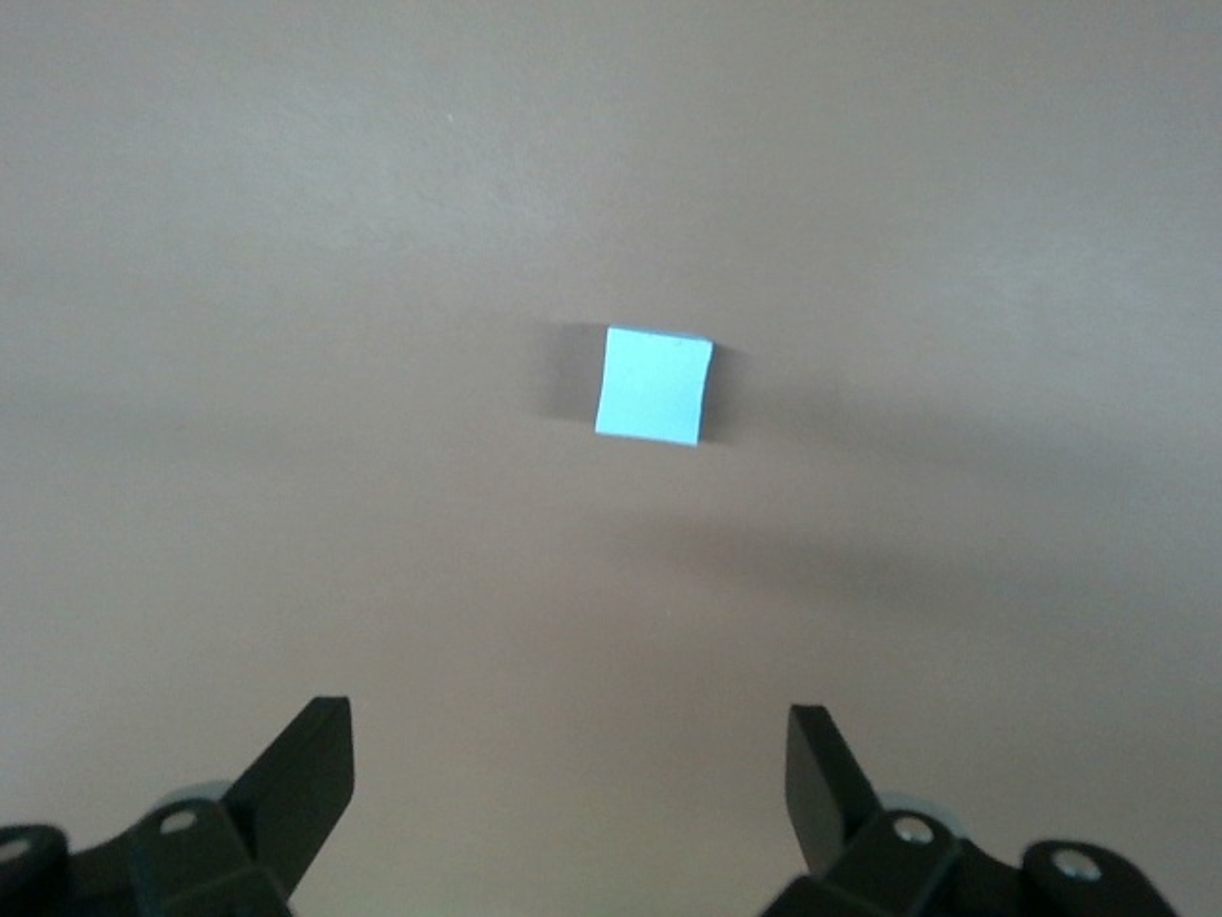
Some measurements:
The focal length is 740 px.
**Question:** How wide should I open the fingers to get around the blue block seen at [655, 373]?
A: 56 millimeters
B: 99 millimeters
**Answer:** A

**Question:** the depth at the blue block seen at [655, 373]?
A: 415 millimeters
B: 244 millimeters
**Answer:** A

